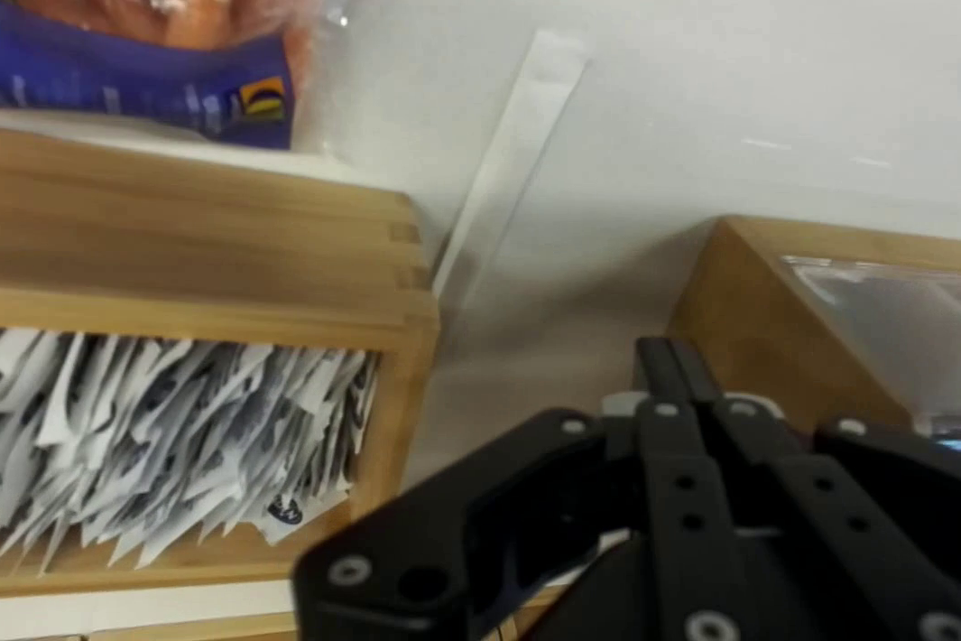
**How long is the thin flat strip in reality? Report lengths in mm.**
89 mm

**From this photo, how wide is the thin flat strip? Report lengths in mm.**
15 mm

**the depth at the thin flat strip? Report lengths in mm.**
193 mm

